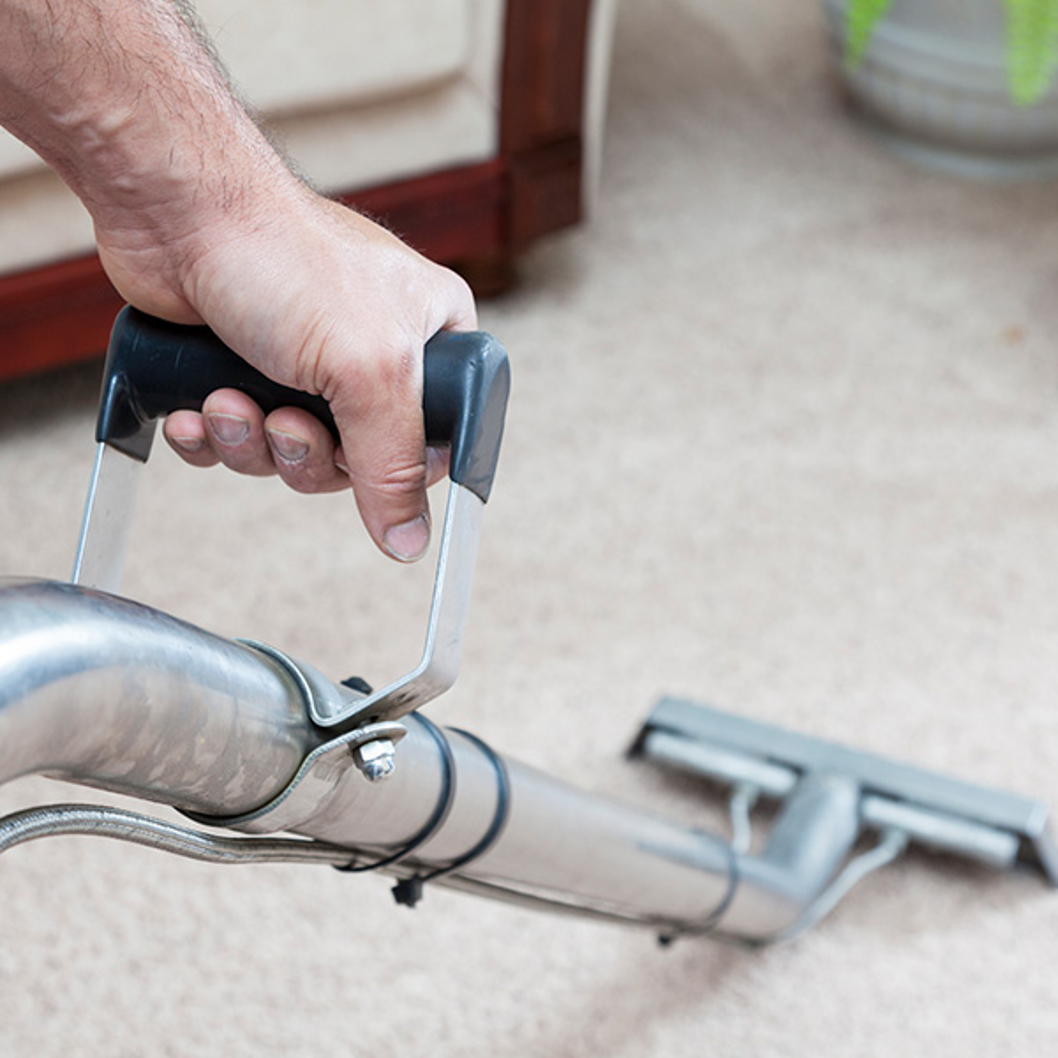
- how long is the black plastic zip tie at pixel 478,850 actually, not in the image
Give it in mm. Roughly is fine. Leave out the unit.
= 58
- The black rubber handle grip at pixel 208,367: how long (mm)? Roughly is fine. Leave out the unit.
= 124
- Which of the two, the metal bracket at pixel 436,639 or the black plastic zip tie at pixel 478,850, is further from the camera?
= black plastic zip tie
